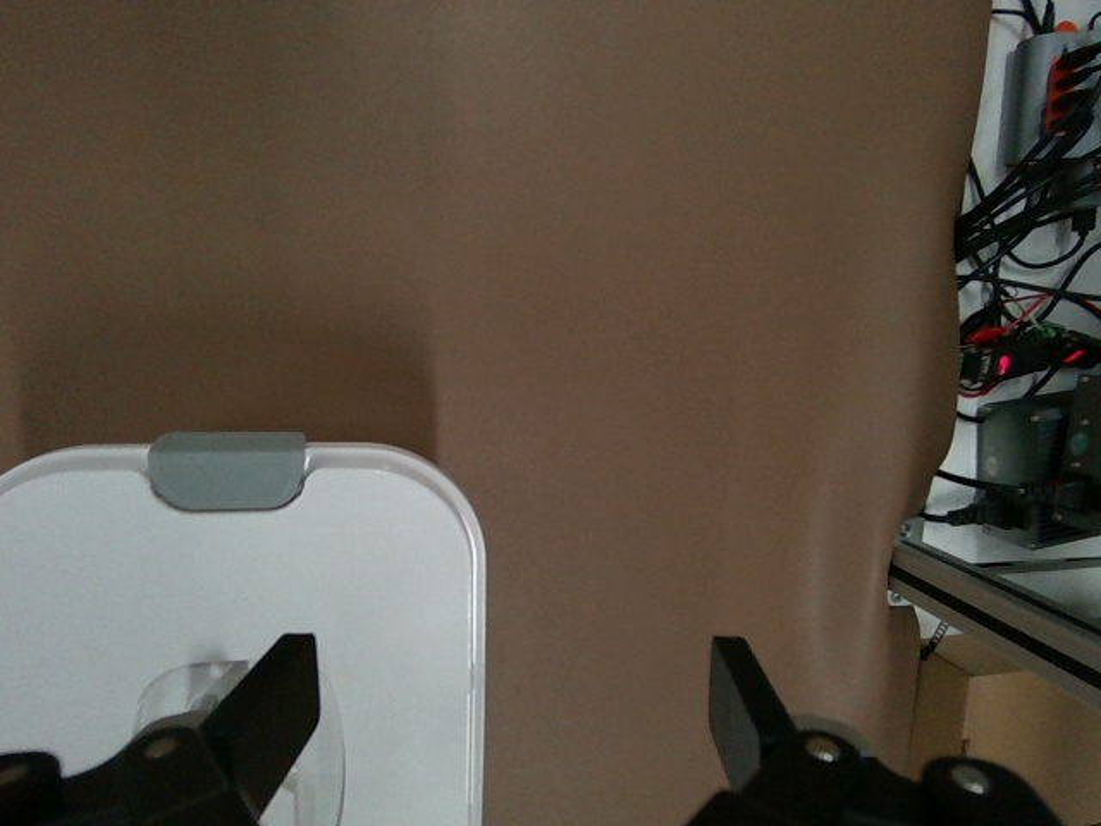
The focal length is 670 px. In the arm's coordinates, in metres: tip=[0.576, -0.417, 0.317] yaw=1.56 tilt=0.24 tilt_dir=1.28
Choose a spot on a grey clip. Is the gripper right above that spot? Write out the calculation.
Grey clip: pixel (200, 472)
Where the gripper would land: (456, 495)
Gap right in the image ~ -0.113 m
Gap up in the image ~ 0.021 m
Image right, in the arm's axes = (cos(yaw), sin(yaw)) = (cos(1.56), sin(1.56)) = (0.011, 1.000)
Image up, in the arm's axes = (-sin(yaw), cos(yaw)) = (-1.000, 0.011)
Move = gap right * image right + gap up * image up = -0.113 * (0.011, 1.000) + 0.021 * (-1.000, 0.011) = (-0.022, -0.113) m
New position = tip + move = (0.576, -0.417) + (-0.022, -0.113) = (0.554, -0.530) m
Length of the move = sqrt((-0.022)**2 + (-0.113)**2) = 0.115 m
Lined up (within 0.02 m)? 0.115 >= 0.02, so no
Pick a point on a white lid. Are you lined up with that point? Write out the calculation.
White lid: pixel (128, 589)
Where the gripper would land: (456, 495)
Gap right in the image ~ -0.151 m
Gap up in the image ~ -0.033 m
Image right, in the arm's axes = (cos(yaw), sin(yaw)) = (cos(1.56), sin(1.56)) = (0.011, 1.000)
Image up, in the arm's axes = (-sin(yaw), cos(yaw)) = (-1.000, 0.011)
Move = gap right * image right + gap up * image up = -0.151 * (0.011, 1.000) + (-0.033) * (-1.000, 0.011) = (0.031, -0.151) m
New position = tip + move = (0.576, -0.417) + (0.031, -0.151) = (0.607, -0.568) m
Length of the move = sqrt(0.031**2 + (-0.151)**2) = 0.154 m
Lined up (within 0.02 m)? 0.154 >= 0.02, so no
